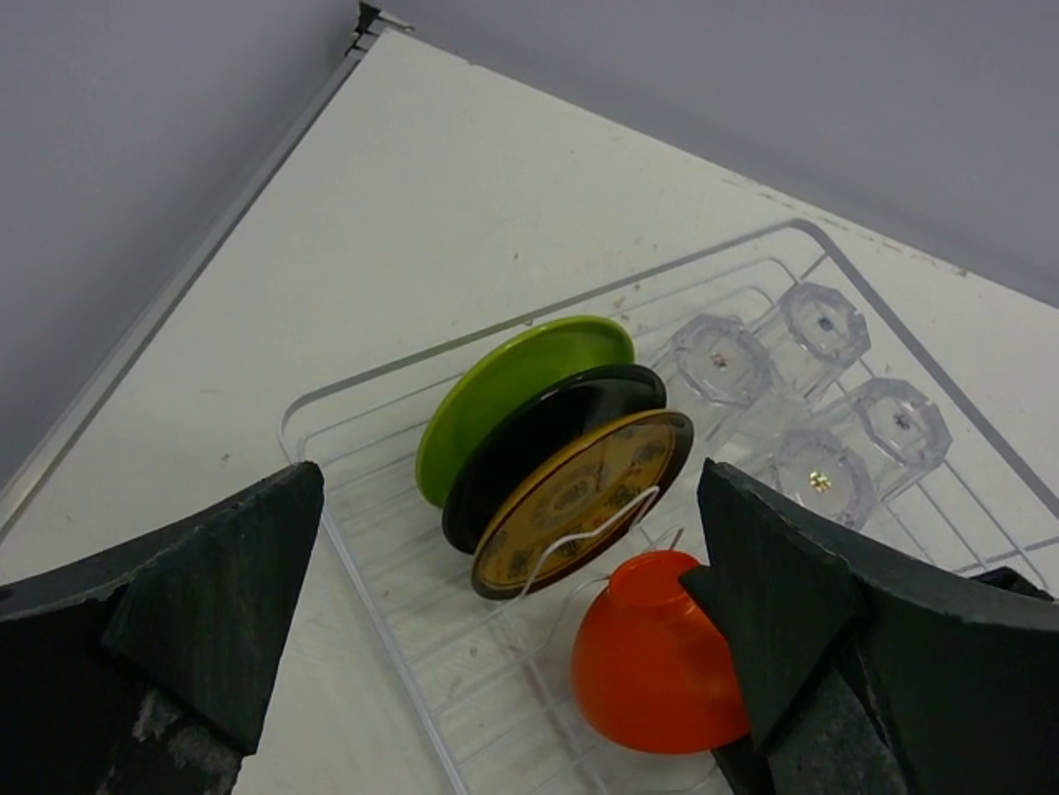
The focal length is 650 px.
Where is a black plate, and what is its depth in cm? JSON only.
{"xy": [598, 396], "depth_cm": 32.1}
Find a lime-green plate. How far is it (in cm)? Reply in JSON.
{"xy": [568, 346], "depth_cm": 33.6}
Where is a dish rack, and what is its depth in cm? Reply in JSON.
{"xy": [483, 666], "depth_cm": 38.0}
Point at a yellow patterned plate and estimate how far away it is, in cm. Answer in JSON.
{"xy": [634, 454], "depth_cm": 35.1}
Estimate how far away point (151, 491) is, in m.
0.378
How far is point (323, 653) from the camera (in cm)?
36.1
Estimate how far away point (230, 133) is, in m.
0.500
